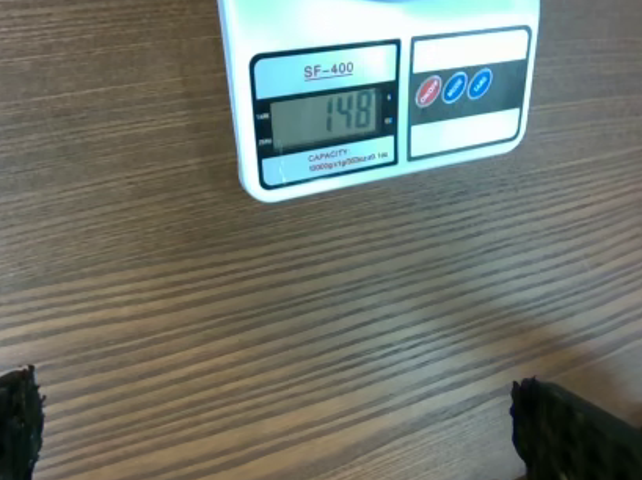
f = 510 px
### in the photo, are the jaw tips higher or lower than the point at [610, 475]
higher

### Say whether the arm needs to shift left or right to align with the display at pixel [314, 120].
right

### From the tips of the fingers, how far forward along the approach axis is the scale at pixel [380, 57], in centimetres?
~15.2 centimetres

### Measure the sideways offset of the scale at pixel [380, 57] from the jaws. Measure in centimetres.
3.8 centimetres to the right

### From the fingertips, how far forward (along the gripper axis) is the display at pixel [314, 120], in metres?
~0.139 metres

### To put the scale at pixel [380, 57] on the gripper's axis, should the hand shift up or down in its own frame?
up

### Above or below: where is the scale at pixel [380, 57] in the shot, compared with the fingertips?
above

